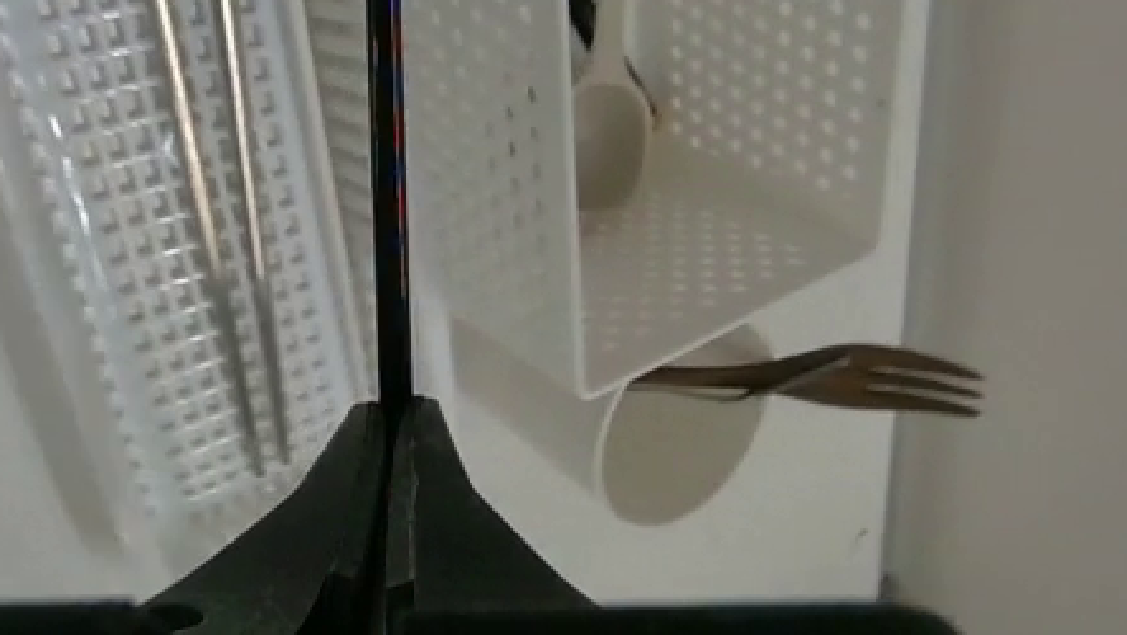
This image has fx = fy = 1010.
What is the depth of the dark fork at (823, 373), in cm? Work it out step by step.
Physical size ≈ 8.1 cm
Opposite edges: (703, 365), (979, 384)
Apparent size = √((979 − 703)² + (384 − 365)²) = 277 px
Distance = focal length × physical size / apparent size = 1010 × 8.1 / 277 = 29.5 cm
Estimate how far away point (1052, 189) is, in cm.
46.5
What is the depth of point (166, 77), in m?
0.266
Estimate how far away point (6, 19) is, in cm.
24.0
